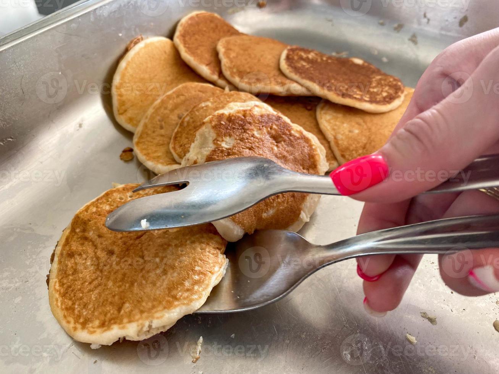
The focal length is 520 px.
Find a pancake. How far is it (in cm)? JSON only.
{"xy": [129, 274], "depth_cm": 21.3}
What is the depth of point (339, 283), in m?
0.24
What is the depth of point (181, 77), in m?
0.32
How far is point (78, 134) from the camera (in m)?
0.30
